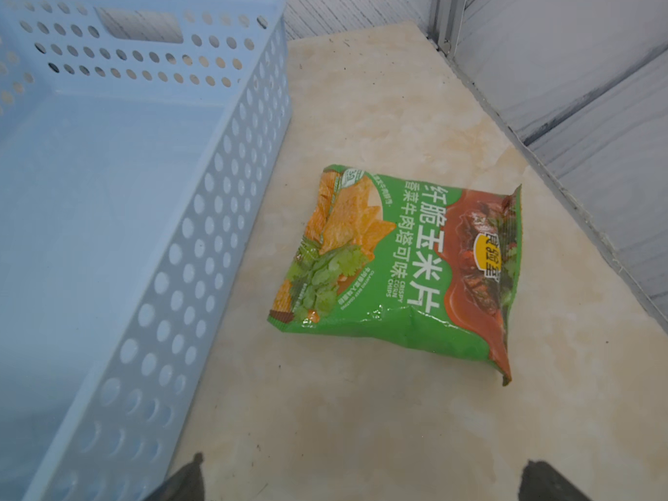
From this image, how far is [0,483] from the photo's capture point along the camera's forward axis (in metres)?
0.163

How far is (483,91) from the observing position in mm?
382

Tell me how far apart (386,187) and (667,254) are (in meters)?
0.219

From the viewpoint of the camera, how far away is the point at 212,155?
165 mm

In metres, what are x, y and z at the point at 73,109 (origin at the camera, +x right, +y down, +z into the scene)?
(-0.227, -0.114, 0.326)

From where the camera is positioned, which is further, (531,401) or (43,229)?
(43,229)

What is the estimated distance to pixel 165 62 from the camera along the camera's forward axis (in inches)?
11.75

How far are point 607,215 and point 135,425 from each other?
348mm

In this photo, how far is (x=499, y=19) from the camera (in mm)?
354

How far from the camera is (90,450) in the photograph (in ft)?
0.350

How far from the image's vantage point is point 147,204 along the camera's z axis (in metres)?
0.257

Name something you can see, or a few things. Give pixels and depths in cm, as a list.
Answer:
- blue basket [34, 198]: 26.8 cm
- green snack bag [411, 273]: 16.8 cm

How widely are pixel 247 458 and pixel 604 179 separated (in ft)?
1.081

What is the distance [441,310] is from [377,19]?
0.365 metres

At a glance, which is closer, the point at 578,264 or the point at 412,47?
the point at 578,264

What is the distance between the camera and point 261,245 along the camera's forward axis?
232mm

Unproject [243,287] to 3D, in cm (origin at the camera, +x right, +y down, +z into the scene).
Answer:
(-5.7, 2.3, 21.4)

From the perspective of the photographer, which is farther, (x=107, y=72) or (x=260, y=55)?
(x=107, y=72)
